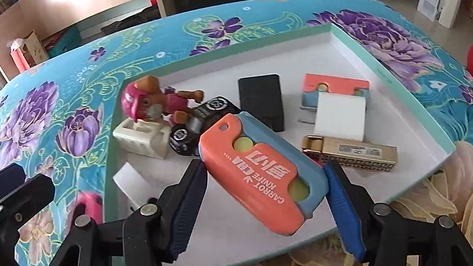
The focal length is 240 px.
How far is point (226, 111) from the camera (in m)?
0.21
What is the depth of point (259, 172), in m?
0.11
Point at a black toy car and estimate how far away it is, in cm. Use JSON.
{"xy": [185, 135], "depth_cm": 19.0}
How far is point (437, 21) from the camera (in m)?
1.27
